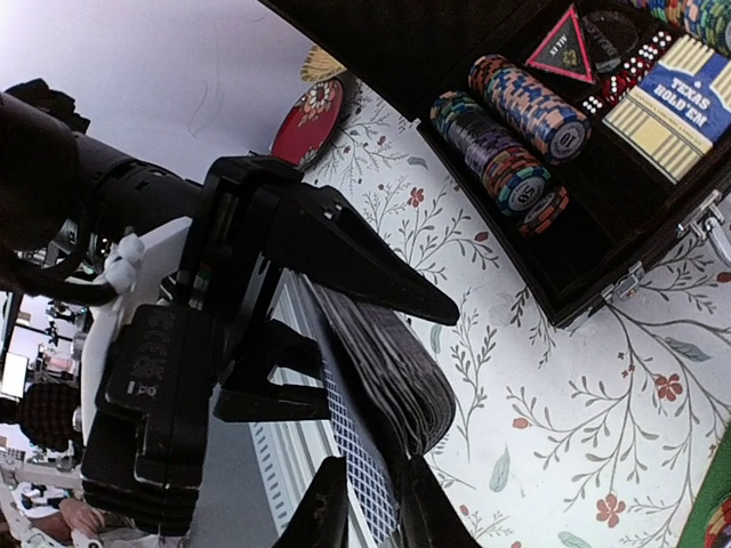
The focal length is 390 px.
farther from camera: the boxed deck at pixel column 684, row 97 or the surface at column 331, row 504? The boxed deck at pixel column 684, row 97
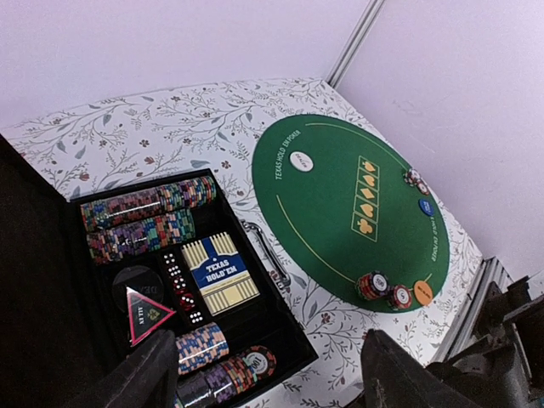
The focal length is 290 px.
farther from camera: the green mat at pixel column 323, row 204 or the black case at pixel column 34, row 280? The green mat
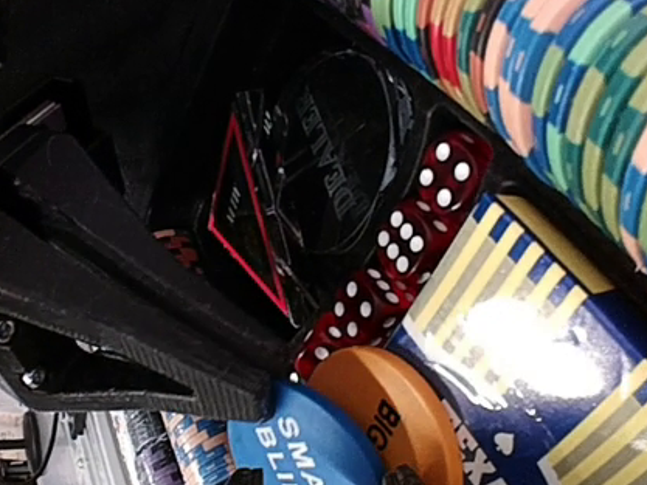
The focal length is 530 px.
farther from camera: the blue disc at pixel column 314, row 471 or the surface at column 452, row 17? The blue disc at pixel column 314, row 471
